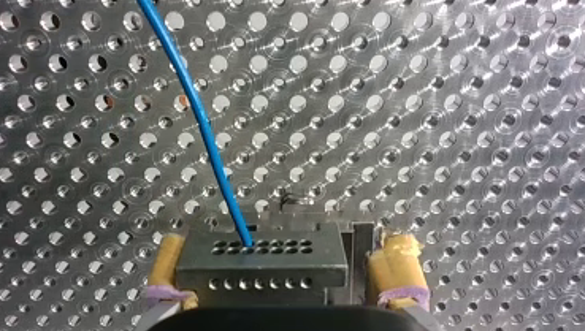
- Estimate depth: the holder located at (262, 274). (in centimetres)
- 13.1 centimetres
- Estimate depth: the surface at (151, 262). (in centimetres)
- 29.2 centimetres
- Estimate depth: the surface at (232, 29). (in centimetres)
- 24.5 centimetres
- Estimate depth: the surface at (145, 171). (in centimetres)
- 27.2 centimetres
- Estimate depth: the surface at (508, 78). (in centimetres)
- 26.3 centimetres
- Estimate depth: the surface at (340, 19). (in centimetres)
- 24.6 centimetres
